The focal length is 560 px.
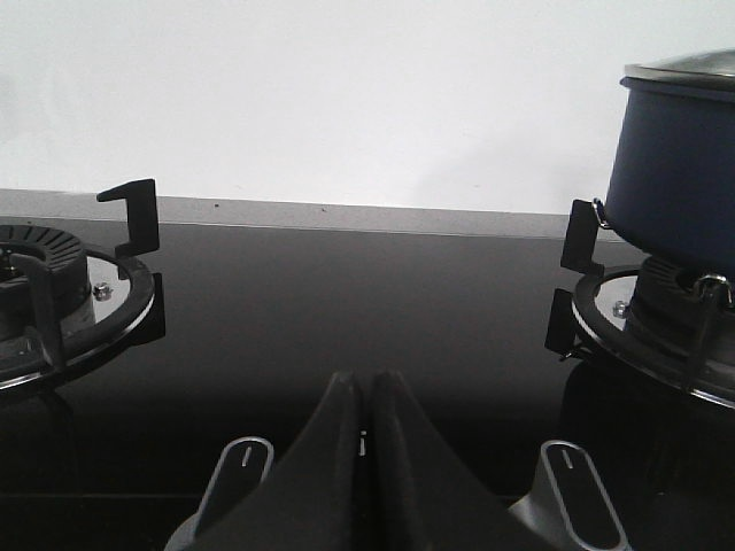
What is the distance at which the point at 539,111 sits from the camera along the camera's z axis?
55.0cm

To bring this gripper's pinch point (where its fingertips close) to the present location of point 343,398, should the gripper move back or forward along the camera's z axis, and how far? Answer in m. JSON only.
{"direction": "back", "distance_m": 0.018}

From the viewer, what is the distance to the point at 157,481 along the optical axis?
21.4 centimetres

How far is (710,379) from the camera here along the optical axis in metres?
0.282

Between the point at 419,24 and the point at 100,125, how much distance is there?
30.7cm

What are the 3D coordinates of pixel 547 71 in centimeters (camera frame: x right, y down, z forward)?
(16.8, -17.0, 53.6)

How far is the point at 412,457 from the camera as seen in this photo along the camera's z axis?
0.081 meters

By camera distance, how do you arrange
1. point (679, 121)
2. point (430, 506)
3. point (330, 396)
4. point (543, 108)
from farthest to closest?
point (543, 108), point (679, 121), point (330, 396), point (430, 506)

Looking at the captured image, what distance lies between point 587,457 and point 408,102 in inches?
16.45

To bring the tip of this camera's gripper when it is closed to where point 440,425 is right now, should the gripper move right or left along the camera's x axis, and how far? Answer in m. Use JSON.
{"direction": "right", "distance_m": 0.033}

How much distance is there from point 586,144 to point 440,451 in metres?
0.540

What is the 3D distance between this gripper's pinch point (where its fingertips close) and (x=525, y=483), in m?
0.135

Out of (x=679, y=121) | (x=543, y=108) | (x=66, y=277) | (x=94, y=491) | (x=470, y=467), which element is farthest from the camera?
(x=543, y=108)

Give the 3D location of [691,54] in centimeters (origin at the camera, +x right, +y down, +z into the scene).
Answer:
(30.5, -18.7, 53.9)

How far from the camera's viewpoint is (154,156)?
1.772 feet

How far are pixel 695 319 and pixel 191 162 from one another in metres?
0.437

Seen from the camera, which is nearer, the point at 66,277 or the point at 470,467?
the point at 470,467

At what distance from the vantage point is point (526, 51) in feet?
1.734

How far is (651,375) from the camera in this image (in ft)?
0.961

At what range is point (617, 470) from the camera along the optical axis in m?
0.234

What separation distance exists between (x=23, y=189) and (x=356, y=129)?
32.2 cm

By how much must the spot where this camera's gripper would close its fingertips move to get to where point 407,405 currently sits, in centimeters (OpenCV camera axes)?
(0.7, -0.7, -1.9)

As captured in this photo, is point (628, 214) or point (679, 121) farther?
point (628, 214)

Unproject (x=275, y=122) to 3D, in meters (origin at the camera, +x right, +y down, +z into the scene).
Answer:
(-0.088, -0.123, 0.535)

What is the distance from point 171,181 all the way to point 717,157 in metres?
0.455

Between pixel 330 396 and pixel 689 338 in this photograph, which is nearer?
pixel 330 396

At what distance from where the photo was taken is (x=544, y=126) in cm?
55.5
